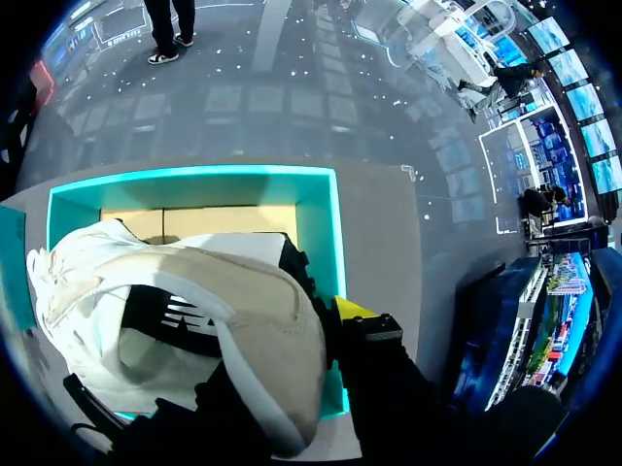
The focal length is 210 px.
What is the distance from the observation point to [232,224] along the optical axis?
11.37 inches

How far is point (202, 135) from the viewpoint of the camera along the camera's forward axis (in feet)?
0.963

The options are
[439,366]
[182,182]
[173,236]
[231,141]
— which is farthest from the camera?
[439,366]

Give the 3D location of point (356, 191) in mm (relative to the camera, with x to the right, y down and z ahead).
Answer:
(76, -60, 377)

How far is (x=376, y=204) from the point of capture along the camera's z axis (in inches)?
15.35

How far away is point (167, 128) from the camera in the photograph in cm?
27.0

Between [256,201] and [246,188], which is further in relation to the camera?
[256,201]

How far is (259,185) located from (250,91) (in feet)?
0.861

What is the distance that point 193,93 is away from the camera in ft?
0.953

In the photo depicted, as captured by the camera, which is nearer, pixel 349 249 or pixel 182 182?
pixel 182 182

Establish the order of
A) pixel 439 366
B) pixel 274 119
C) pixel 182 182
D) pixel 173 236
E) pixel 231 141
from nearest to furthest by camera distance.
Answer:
1. pixel 182 182
2. pixel 173 236
3. pixel 231 141
4. pixel 274 119
5. pixel 439 366

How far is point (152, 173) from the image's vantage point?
14.3 centimetres

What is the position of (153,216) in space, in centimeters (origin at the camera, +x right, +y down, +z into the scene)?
(-24.9, -1.1, 24.4)

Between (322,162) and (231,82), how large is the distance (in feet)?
0.849

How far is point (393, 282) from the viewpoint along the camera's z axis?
385 mm

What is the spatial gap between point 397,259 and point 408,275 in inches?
1.92

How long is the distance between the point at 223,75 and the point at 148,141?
8.03 inches

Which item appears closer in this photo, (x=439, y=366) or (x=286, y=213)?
(x=286, y=213)

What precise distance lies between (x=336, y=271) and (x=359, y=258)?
18.0cm

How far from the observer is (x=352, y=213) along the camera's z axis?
1.209ft

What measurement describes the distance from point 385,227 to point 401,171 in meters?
0.143

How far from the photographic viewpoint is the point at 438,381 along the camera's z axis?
1192mm

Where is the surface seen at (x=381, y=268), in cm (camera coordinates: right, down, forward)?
(12.7, 8.6, 37.8)
